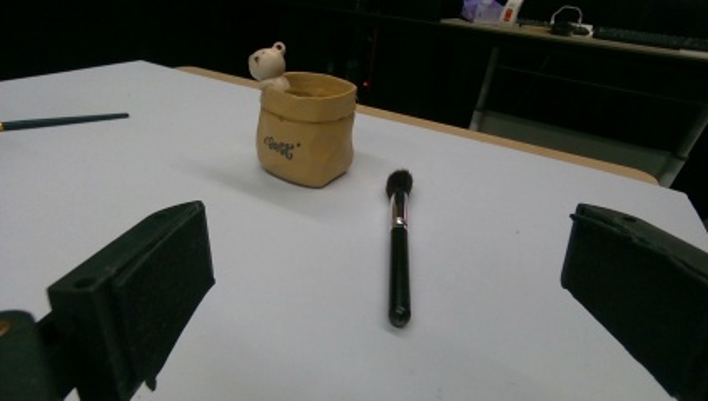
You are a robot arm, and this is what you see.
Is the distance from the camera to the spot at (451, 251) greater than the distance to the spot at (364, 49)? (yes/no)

No.

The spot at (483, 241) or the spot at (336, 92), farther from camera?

The spot at (336, 92).

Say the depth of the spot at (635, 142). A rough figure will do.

1371 millimeters.

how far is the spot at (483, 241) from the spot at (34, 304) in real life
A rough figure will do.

268 millimeters.

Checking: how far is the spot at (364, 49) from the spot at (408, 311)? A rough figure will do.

2061 millimeters.

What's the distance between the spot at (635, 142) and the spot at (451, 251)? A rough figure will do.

1532 millimeters.

